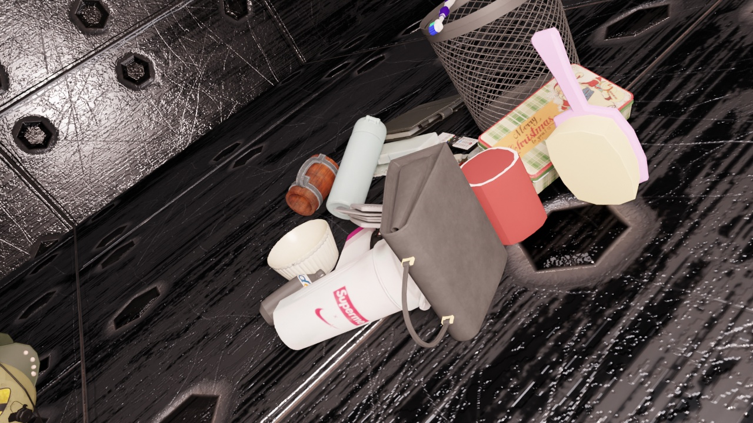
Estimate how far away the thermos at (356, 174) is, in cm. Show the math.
Edges: (375, 117), (339, 218)
Actual span across the view ≈ 20.0 cm
Span in pixels = √((375 - 339)² + (218 - 117)²) = 107 px
Focal length ≈ 540 px
Depth = focal length · actual span / span in pixels = 540 · 20.0 / 107 = 100.9 cm
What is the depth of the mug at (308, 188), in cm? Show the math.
Edges: (328, 156), (296, 213)
Actual span across the view ≈ 13.2 cm
Span in pixels = √((328 - 296)² + (213 - 156)²) = 65 px
Depth = focal length · actual span / span in pixels = 540 · 13.2 / 65 = 109.7 cm
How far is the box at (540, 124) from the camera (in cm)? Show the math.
Edges: (530, 177), (630, 92)
Actual span across the view ≈ 18.9 cm
Span in pixels = √((630 - 530)² + (177 - 92)²) = 131 px
Depth = focal length · actual span / span in pixels = 540 · 18.9 / 131 = 77.9 cm
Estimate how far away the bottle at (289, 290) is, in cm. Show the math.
Edges: (266, 322), (320, 269)
Actual span across the view ≈ 11.5 cm
Span in pixels = √((320 - 266)² + (322 - 269)²) = 76 px
Depth = focal length · actual span / span in pixels = 540 · 11.5 / 76 = 81.7 cm
